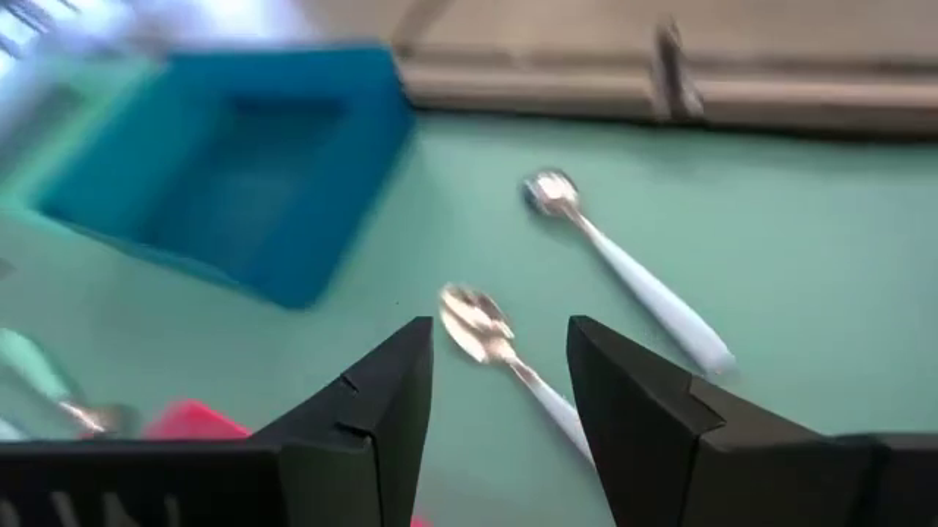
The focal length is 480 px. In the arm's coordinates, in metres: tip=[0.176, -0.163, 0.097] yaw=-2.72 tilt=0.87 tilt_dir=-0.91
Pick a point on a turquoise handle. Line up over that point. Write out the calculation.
Turquoise handle: pixel (24, 357)
Where the gripper would land: (559, 426)
Offset right in the picture ≈ -0.312 m
Offset up in the picture ≈ 0.048 m
Picture right, in the arm's axes = (cos(yaw), sin(yaw)) = (cos(-2.72), sin(-2.72)) = (-0.912, -0.409)
Picture up, in the arm's axes = (-sin(yaw), cos(yaw)) = (0.409, -0.912)
Move = offset right * picture right + offset up * picture up = -0.312 * (-0.912, -0.409) + 0.048 * (0.409, -0.912) = (0.304, 0.084) m
Target = tip + move = (0.176, -0.163) + (0.304, 0.084) = (0.480, -0.079) m
Length of the move = sqrt(0.304^2 + 0.084^2) = 0.315 m
Lined up before the move (within 0.02 m)? 0.315 >= 0.02, so no
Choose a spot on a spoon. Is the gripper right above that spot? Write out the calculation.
Spoon: pixel (551, 196)
Where the gripper would land: (559, 426)
Offset right in the picture ≈ 0.005 m
Offset up in the picture ≈ 0.114 m
Picture right, in the arm's axes = (cos(yaw), sin(yaw)) = (cos(-2.72), sin(-2.72)) = (-0.912, -0.409)
Picture up, in the arm's axes = (-sin(yaw), cos(yaw)) = (0.409, -0.912)
Move = offset right * picture right + offset up * picture up = 0.005 * (-0.912, -0.409) + 0.114 * (0.409, -0.912) = (0.042, -0.106) m
Target = tip + move = (0.176, -0.163) + (0.042, -0.106) = (0.218, -0.269) m
Length of the move = sqrt(0.042^2 + (-0.106)^2) = 0.114 m
Lined up (within 0.02 m)? 0.114 >= 0.02, so no
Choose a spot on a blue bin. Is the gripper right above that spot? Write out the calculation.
Blue bin: pixel (226, 176)
Where the gripper would land: (559, 426)
Offset right in the picture ≈ -0.210 m
Offset up in the picture ≈ 0.171 m
Picture right, in the arm's axes = (cos(yaw), sin(yaw)) = (cos(-2.72), sin(-2.72)) = (-0.912, -0.409)
Picture up, in the arm's axes = (-sin(yaw), cos(yaw)) = (0.409, -0.912)
Move = offset right * picture right + offset up * picture up = -0.210 * (-0.912, -0.409) + 0.171 * (0.409, -0.912) = (0.261, -0.070) m
Target = tip + move = (0.176, -0.163) + (0.261, -0.070) = (0.437, -0.233) m
Length of the move = sqrt(0.261^2 + (-0.070)^2) = 0.270 m
Lined up (within 0.02 m)? 0.270 >= 0.02, so no
